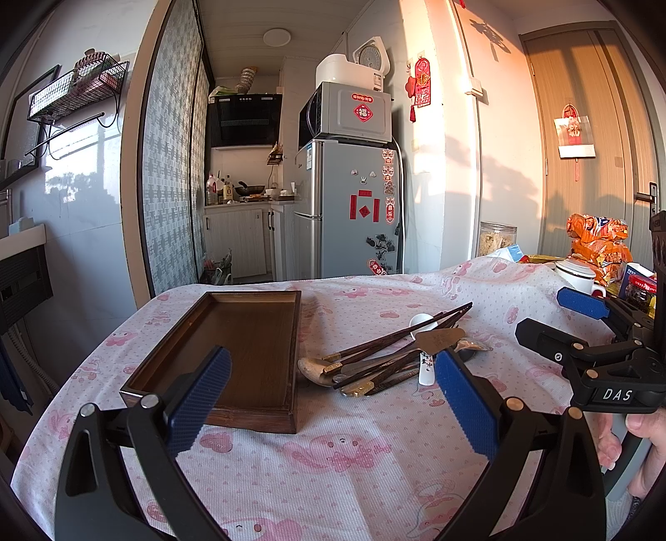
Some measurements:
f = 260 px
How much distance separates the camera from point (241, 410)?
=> 17.8 centimeters
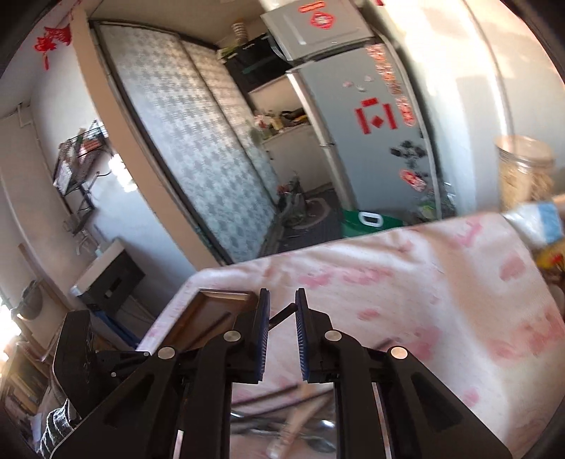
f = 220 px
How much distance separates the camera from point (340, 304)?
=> 29.7 centimeters
